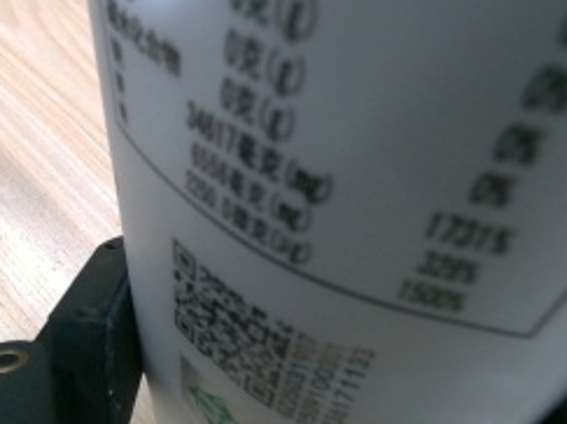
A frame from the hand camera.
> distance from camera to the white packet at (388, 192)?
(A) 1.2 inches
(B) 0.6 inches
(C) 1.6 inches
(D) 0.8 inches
C
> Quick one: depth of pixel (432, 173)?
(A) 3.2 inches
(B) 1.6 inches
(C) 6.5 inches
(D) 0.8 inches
B
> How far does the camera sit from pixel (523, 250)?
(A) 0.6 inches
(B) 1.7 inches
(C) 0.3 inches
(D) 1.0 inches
B
